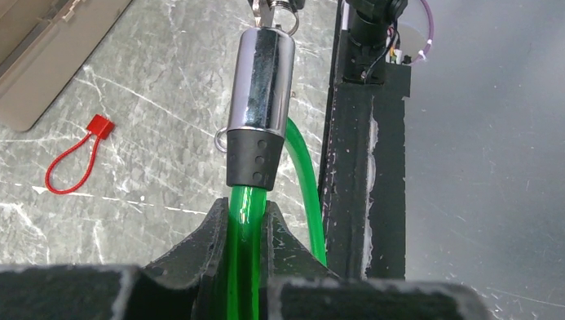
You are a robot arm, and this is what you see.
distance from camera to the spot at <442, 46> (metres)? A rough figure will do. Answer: It's about 0.64 metres away.
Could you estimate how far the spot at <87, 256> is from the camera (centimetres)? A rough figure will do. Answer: 48 centimetres.
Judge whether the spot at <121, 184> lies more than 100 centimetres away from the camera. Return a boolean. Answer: False
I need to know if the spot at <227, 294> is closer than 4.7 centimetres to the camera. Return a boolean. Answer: False
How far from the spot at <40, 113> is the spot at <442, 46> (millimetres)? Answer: About 702 millimetres.
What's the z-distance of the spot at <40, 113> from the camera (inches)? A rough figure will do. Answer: Looks like 22 inches.
